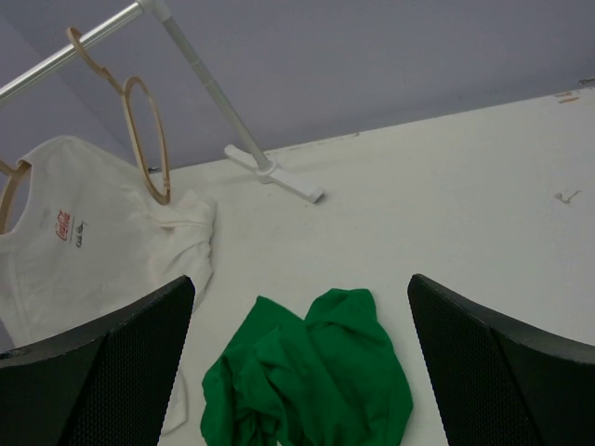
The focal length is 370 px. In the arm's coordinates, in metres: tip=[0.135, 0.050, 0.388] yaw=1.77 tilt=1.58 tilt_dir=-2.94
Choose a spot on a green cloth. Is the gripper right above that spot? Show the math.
Green cloth: at (319, 380)
Where the gripper would land: (432, 442)
Gap right in the image ~ -0.111 m
Gap up in the image ~ 0.062 m
Image right, in the arm's axes = (cos(yaw), sin(yaw)) = (cos(1.77), sin(1.77)) = (-0.198, 0.980)
Image up, in the arm's axes = (-sin(yaw), cos(yaw)) = (-0.980, -0.198)
Move = gap right * image right + gap up * image up = -0.111 * (-0.198, 0.980) + 0.062 * (-0.980, -0.198) = (-0.039, -0.121) m
New position = tip + move = (0.135, 0.050) + (-0.039, -0.121) = (0.096, -0.071) m
Length of the move = sqrt((-0.039)**2 + (-0.121)**2) = 0.127 m
Lined up (within 0.02 m)? 0.127 >= 0.02, so no
